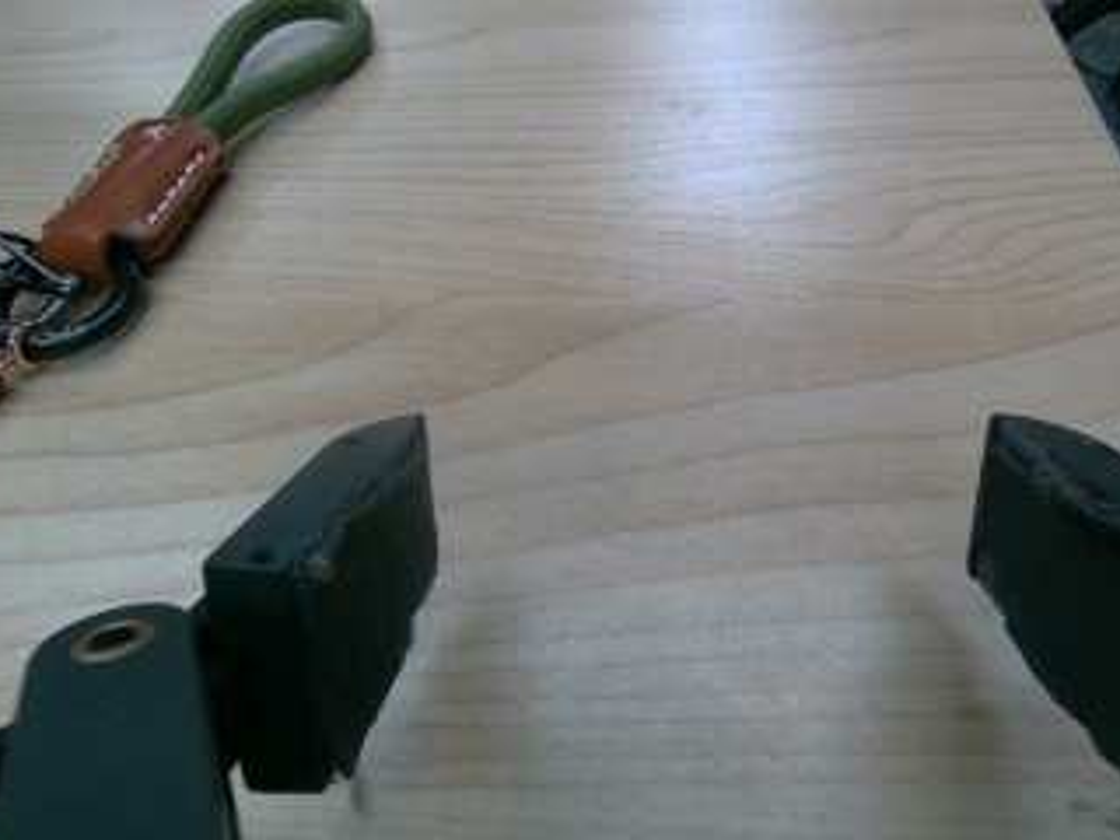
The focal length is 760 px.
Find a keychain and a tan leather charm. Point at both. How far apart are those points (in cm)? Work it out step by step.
Keychain: at (54, 288), depth ≈ 14.2 cm
Tan leather charm: at (141, 190), depth ≈ 14.8 cm
Difference in the image plane ≈ 2.4 cm
Depth difference = 14.8 - 14.2 = 0.6 cm
Straight-line distance = √(difference in the image plane² + depth difference²) = √(2.4² + 0.6²) = 2.5 cm
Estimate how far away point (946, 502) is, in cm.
11.8
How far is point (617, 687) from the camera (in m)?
0.104
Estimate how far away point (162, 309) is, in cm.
14.5
